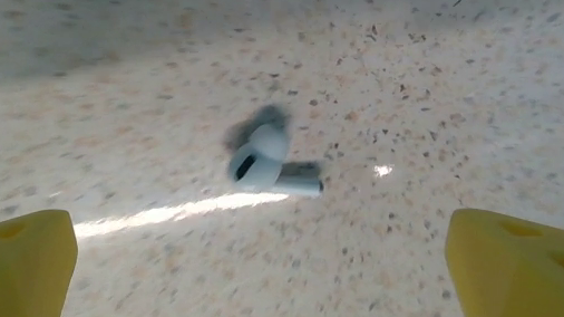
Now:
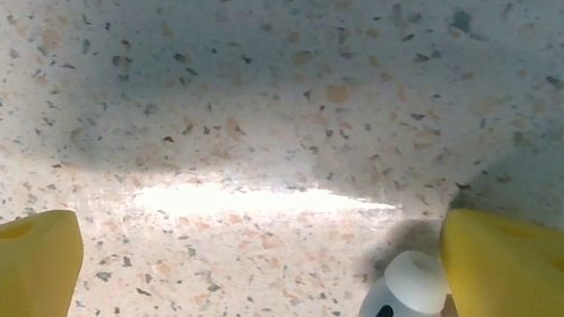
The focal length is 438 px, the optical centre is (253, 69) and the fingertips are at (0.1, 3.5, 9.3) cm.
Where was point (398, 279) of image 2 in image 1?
[259, 140]
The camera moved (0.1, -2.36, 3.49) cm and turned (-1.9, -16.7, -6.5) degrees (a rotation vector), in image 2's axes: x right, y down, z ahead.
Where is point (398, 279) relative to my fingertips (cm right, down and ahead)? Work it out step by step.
In image 1: (259, 140)
Lens distortion: small
With the camera's turn undone = (259, 140) rotated by (1.9, 16.7, 6.5) degrees = (383, 136)
Parallax in y = 136 − 279 = -143 px
Pixels from centre = 136 − 69 = 67 px
Depth = (focal length × move down − pixels from centre × move ahead) / parallax = (438 × (-2.36) − 67 × 3.49) / (-143) = (-1033.68 − 233.83) / (-143) = -1267.51 / (-143) = 8.9 cm
Right of the camera = (x − centre x) × depth / focal length = (398 − 253) × 8.9 / 438 = 2.9 cm
Down from the camera = (y − centre y) × depth / focal length = (279 − 69) × 8.9 / 438 = 4.3 cm
From the fingertips = (right, down, depth) − fingertips = (2.9, 4.3, 8.9) − (0.1, 3.5, 9.3) = (2.8, 0.8, -0.4) cm
Would closing now pinch that exact spot? maybe
